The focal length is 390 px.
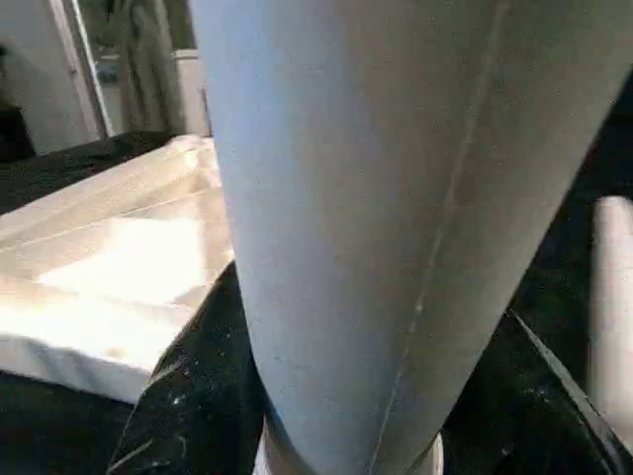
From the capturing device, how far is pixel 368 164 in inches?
1.65

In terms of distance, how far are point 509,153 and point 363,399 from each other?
0.145ft

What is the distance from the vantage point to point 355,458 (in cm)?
7.5

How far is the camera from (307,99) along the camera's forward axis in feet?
0.132

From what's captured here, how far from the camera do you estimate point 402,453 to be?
78 mm

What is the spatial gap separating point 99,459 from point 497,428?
0.671ft

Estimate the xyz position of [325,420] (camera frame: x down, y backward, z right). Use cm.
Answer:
(3.2, -6.9, 0.2)

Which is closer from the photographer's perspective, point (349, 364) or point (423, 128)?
point (423, 128)

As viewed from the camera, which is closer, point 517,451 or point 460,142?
point 460,142

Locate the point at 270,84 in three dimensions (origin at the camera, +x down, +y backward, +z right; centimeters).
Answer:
(-1.7, -4.1, -0.5)

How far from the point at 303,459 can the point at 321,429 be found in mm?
14

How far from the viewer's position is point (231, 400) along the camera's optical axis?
0.065 m

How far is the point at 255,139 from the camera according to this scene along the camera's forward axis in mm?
46

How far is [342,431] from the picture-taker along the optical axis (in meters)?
0.070

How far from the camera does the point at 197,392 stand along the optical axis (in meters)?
0.062

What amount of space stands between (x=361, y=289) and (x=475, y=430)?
0.044 m

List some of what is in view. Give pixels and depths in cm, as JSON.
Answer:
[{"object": "tube", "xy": [396, 198], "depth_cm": 4.4}]
